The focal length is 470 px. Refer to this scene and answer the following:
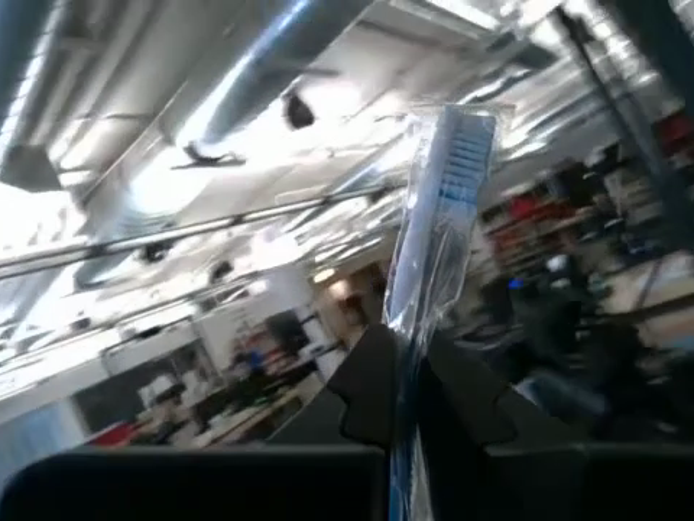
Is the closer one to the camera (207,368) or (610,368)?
(610,368)

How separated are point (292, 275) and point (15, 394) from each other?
2730 mm

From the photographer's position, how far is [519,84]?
4.100 meters

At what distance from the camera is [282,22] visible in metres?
2.505

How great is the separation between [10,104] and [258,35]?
1.230 meters

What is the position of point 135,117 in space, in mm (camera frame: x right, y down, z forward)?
(-1327, -894, 2981)

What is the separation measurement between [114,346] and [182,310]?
27.70 inches

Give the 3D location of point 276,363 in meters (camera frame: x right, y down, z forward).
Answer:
(-0.684, 1.017, 4.621)

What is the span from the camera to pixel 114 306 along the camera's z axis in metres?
4.666

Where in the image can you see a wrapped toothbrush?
(437, 217)

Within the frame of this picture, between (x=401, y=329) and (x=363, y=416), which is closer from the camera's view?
(x=363, y=416)

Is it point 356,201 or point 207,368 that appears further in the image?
point 356,201

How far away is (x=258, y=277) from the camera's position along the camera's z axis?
493.3 centimetres

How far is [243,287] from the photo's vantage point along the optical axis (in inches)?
192.39

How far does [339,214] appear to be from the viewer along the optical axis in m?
5.198

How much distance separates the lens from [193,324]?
15.575 feet

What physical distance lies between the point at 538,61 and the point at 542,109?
0.413 metres

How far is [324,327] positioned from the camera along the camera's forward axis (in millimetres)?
4787
